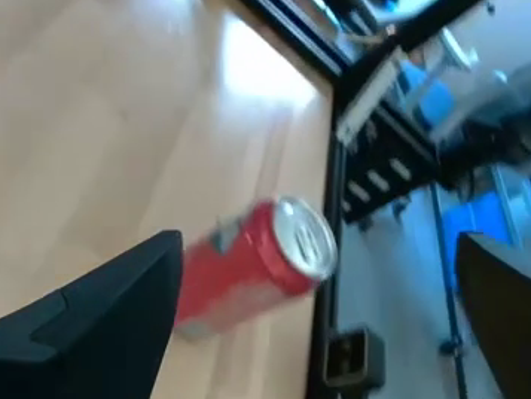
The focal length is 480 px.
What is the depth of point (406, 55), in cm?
66.7
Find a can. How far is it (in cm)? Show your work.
Pixel: (261, 259)
Opposite edges: (227, 222), (267, 309)
Apparent span = √((267 − 227)² + (309 − 222)²) = 96 px
Actual span ≈ 5.9 cm
Depth = focal length × actual span ÷ apparent span = 480 × 5.9 ÷ 96 = 29.5 cm
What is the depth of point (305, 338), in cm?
43.0
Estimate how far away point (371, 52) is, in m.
0.68
